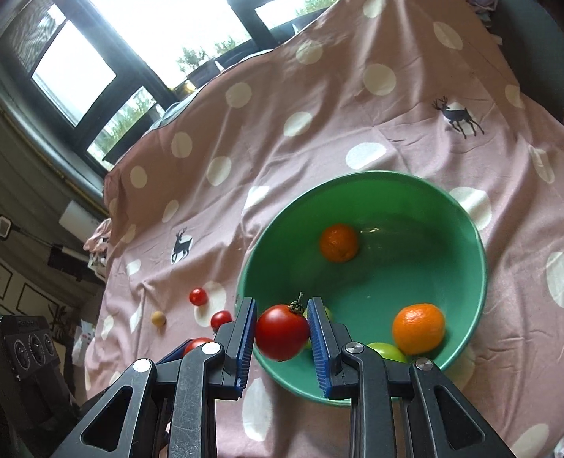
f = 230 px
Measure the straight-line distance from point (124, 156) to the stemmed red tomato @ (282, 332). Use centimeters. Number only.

76.0

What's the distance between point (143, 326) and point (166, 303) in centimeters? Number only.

6.7

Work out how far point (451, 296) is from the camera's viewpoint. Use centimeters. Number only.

16.3

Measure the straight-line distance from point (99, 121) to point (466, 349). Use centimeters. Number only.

162.7

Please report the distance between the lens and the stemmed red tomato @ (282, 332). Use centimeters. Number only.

10.2

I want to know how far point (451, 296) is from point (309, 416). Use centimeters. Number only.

17.3

